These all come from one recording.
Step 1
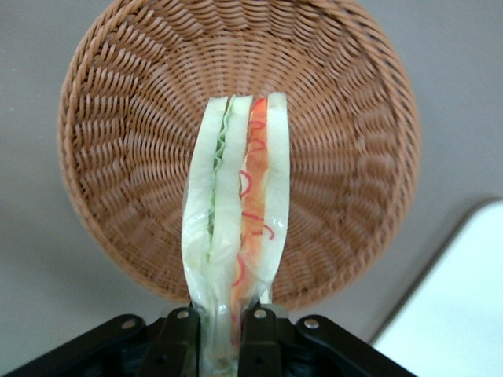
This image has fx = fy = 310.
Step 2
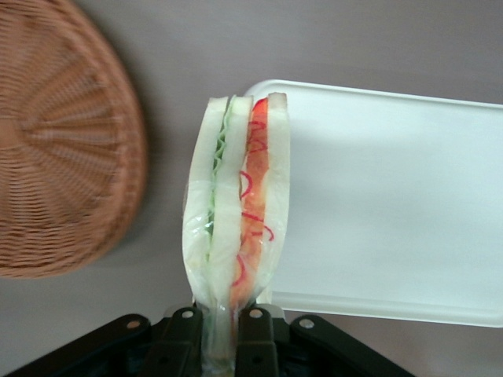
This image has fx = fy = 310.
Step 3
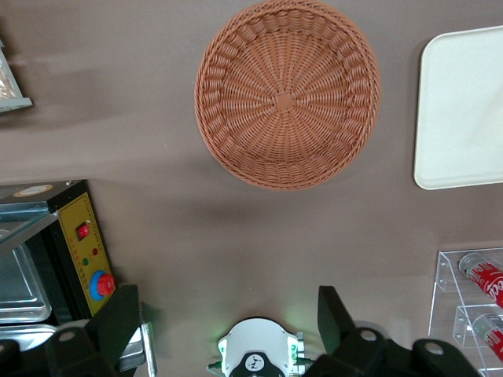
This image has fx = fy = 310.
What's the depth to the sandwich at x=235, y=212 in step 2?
5.3 in
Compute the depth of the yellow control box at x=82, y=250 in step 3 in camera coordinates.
22.8 in
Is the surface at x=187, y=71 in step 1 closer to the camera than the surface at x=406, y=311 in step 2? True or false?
true
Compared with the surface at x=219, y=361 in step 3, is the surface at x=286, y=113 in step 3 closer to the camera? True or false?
true
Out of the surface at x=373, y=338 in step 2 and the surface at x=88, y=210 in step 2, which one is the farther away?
the surface at x=373, y=338 in step 2
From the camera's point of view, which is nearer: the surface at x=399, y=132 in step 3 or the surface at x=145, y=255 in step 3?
the surface at x=399, y=132 in step 3
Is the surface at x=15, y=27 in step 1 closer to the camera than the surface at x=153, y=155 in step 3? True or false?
true
